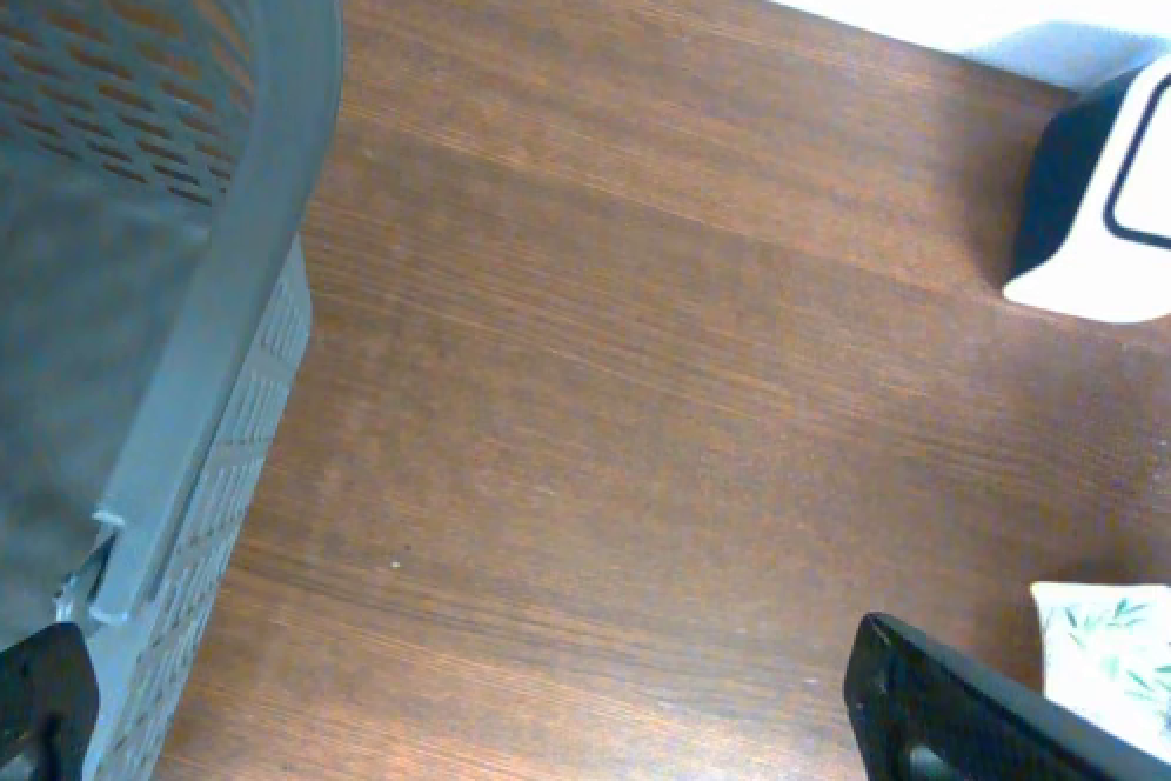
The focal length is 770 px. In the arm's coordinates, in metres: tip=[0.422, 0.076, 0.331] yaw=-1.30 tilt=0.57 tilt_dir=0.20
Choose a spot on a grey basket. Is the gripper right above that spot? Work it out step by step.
Grey basket: pixel (29, 135)
Going straight down, the gripper lands at: (447, 518)
Gap right in the picture ≈ -0.219 m
Gap up in the picture ≈ 0.198 m
Picture right, in the arm's axes = (cos(yaw), sin(yaw)) = (cos(-1.30), sin(-1.30)) = (0.267, -0.964)
Picture up, in the arm's axes = (-sin(yaw), cos(yaw)) = (0.964, 0.267)
Move = gap right × picture right + gap up × picture up = -0.219 × (0.267, -0.964) + 0.198 × (0.964, 0.267) = (0.132, 0.264) m
Target = tip + move = (0.422, 0.076) + (0.132, 0.264) = (0.554, 0.340) m
Length of the move = √(0.132² + 0.264²) = 0.295 m
Lined up (within 0.02 m)? 0.295 ≥ 0.02, so no
